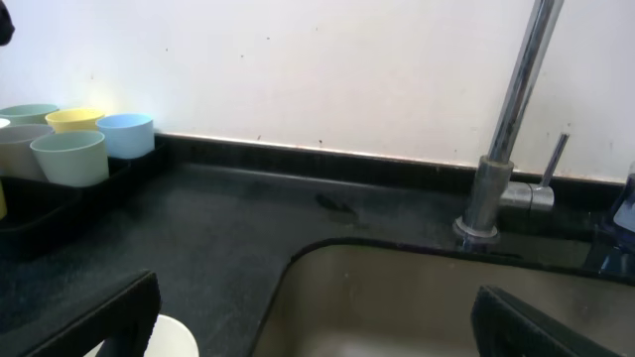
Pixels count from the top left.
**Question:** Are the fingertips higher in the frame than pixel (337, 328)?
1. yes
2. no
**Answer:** 1

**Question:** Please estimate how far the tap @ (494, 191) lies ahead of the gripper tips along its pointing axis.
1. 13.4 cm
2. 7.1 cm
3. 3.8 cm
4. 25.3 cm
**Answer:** 4

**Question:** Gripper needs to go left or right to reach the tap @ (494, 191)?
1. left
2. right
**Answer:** 2

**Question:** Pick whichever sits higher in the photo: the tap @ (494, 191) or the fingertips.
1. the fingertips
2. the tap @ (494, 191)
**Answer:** 2

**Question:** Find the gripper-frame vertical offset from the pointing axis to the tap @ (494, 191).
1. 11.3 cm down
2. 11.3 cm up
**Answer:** 1

